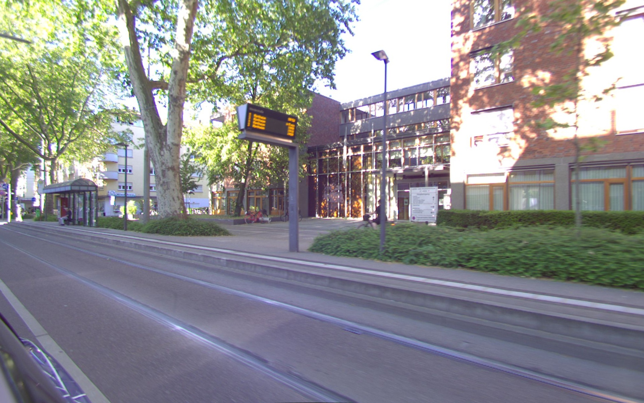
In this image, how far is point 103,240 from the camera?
13.1 metres

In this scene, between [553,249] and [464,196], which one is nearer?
[553,249]

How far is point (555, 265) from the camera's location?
5612 mm

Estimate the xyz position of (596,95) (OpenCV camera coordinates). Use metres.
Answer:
(5.02, -1.82, 6.01)

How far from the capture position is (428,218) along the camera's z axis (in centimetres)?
1788

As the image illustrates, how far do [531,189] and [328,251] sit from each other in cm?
1262

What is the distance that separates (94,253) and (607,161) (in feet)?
66.4

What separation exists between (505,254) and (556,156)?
11.9 m

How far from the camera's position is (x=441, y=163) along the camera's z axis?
86.8 ft

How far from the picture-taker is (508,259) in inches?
241

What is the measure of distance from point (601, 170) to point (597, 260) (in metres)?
12.1

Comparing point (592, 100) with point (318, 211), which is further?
point (318, 211)

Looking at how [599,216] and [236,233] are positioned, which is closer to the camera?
[599,216]

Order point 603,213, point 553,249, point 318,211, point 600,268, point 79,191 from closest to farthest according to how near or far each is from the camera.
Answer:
point 600,268
point 553,249
point 603,213
point 79,191
point 318,211

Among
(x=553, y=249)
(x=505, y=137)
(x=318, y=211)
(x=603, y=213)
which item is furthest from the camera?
(x=318, y=211)

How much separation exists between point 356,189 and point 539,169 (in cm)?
2936

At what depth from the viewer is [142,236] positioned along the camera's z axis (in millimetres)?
13955

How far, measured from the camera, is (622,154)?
44.7 feet

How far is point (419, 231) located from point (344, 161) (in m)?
21.7

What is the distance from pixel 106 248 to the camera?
1212cm

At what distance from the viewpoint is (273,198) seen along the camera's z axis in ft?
120

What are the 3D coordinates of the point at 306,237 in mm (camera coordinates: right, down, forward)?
(-514, 1695, 15869)

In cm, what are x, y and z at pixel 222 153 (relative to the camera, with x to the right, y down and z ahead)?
(-787, -376, 2777)
